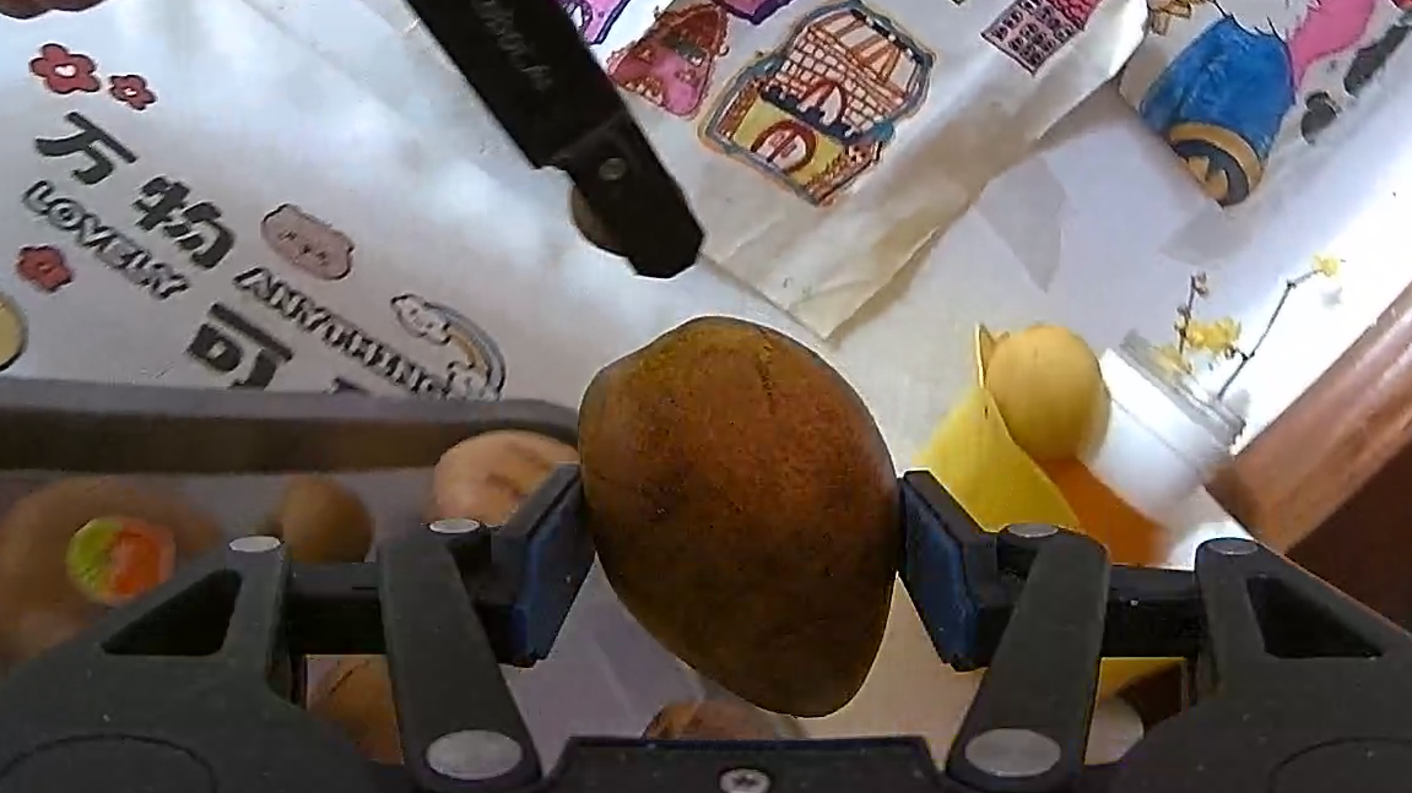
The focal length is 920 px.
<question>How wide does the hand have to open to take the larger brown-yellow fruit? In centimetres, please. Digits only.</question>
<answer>4.5</answer>
